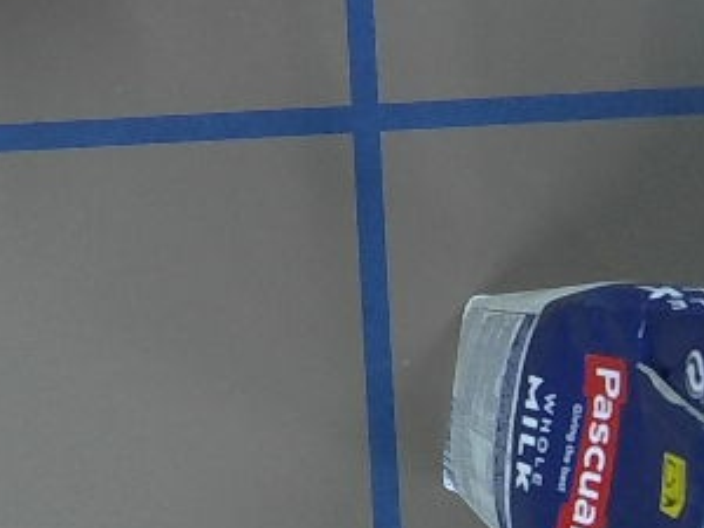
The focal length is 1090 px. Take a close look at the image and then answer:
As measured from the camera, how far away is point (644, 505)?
0.785 ft

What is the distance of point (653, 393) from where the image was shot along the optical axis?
0.242m

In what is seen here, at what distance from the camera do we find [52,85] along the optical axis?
39.1 centimetres

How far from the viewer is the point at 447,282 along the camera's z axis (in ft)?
1.303

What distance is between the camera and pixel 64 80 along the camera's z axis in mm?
391

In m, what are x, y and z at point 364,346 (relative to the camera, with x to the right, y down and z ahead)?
(0.005, 0.030, 0.395)

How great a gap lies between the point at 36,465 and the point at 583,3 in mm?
258

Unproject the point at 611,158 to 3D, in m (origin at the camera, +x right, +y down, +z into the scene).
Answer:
(0.092, -0.038, 0.402)

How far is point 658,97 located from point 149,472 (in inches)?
8.96

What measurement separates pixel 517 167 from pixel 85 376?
0.567 ft

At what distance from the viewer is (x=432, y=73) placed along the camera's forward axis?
1.311ft

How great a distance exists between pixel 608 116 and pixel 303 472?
0.169 metres

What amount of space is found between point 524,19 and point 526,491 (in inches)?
7.48

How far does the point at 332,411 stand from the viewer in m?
0.393

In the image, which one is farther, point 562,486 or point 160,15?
point 160,15

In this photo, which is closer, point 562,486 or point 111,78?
point 562,486

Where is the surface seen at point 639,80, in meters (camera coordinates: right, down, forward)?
(0.102, -0.065, 0.404)

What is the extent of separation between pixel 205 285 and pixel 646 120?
0.169 meters

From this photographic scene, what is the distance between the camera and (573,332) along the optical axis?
27.4 cm

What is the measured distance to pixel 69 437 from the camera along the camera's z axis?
15.22 inches
